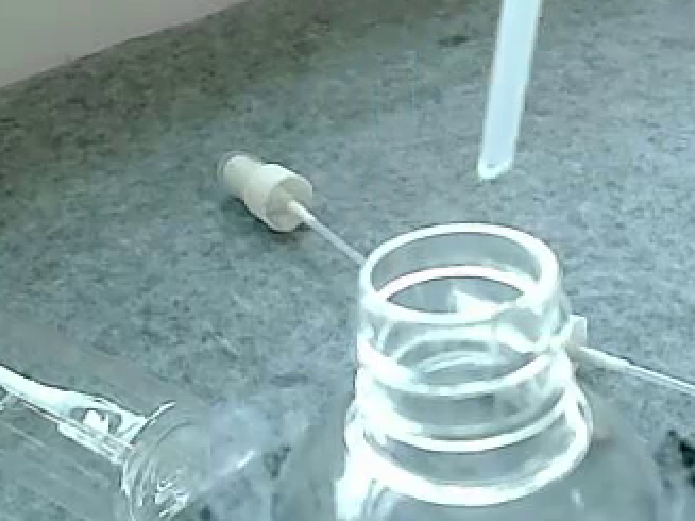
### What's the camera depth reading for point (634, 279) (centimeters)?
36.4 centimetres.

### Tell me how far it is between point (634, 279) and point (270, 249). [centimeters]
14.5 centimetres.

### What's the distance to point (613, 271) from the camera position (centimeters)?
36.9 centimetres.

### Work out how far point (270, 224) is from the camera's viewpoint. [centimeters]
39.8 centimetres.

